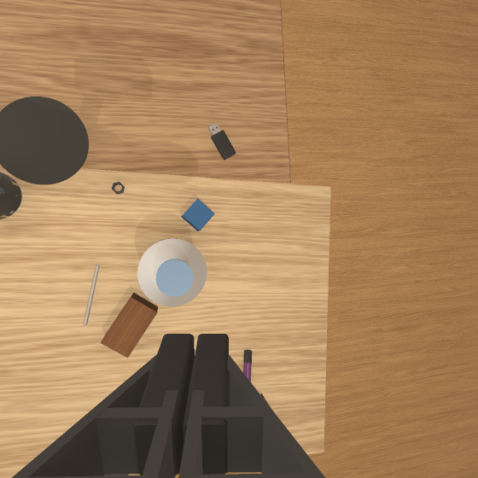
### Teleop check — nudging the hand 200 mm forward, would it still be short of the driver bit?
yes

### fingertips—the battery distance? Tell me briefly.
About 348 mm from the battery.

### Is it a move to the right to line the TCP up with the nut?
no

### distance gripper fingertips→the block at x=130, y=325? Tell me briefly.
About 295 mm.

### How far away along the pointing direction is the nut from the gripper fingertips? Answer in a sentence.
The nut is 309 mm ahead.

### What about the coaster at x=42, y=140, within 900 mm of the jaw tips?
yes

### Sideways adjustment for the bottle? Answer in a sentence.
I'd say 38 mm left.

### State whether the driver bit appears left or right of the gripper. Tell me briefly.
left

